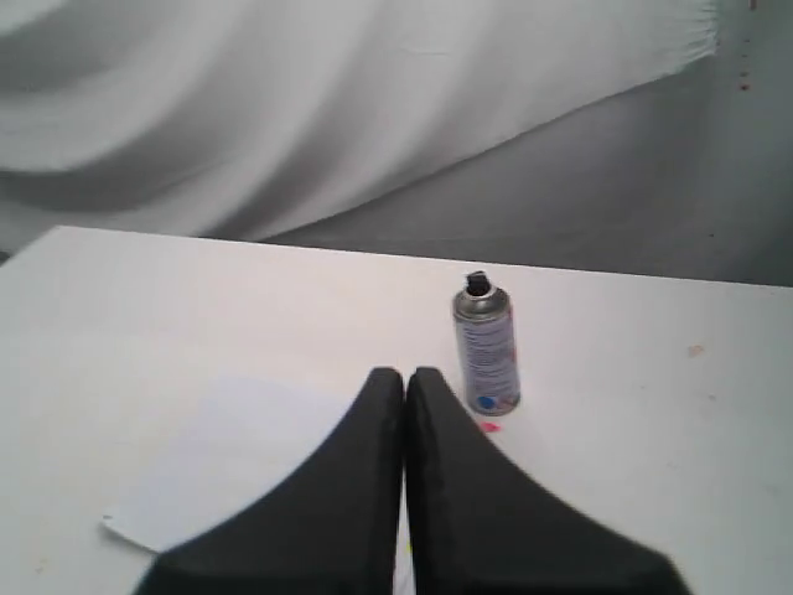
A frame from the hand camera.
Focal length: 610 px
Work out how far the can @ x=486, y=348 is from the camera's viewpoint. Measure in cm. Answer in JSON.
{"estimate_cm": 59.7}
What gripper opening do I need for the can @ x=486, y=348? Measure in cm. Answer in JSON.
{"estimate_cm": 5.6}
